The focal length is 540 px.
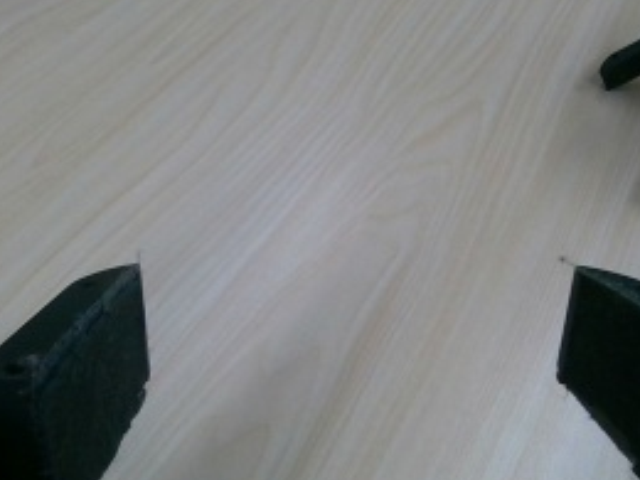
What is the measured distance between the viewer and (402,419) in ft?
0.77

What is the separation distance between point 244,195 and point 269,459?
0.14 meters

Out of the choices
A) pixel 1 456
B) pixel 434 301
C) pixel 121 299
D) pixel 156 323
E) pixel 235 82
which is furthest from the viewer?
pixel 235 82

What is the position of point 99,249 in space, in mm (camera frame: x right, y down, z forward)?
(-110, 5, 264)

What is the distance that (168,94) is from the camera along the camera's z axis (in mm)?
324

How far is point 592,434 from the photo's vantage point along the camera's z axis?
23.9 centimetres

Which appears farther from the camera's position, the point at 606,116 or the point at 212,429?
the point at 606,116

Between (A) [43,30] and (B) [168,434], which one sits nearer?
(B) [168,434]

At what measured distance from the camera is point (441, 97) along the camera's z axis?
0.34 meters

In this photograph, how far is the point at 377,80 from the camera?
348 millimetres

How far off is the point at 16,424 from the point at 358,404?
0.616ft

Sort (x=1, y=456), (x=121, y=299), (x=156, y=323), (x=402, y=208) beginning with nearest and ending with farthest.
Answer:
(x=1, y=456), (x=121, y=299), (x=156, y=323), (x=402, y=208)

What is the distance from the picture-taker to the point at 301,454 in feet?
0.73

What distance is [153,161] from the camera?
0.971 feet

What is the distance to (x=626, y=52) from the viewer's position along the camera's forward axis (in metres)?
0.34

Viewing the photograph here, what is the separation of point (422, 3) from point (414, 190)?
17.3 cm

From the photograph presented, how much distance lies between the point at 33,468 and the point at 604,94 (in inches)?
15.45

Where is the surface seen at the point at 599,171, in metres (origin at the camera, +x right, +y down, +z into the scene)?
(0.167, -0.041, 0.324)

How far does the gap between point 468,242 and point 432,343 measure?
0.209ft

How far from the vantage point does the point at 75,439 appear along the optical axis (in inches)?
2.77

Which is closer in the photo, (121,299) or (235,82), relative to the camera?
(121,299)

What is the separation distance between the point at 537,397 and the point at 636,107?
22.3 cm

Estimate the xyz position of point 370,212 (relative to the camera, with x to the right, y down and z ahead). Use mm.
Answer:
(27, -14, 291)
